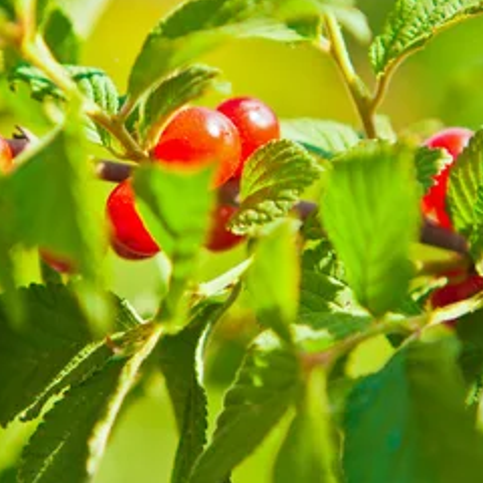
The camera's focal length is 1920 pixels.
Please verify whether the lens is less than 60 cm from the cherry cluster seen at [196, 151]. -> yes
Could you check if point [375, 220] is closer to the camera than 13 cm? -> no
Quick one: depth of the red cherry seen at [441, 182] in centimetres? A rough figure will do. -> The red cherry seen at [441, 182] sits about 27 cm away.
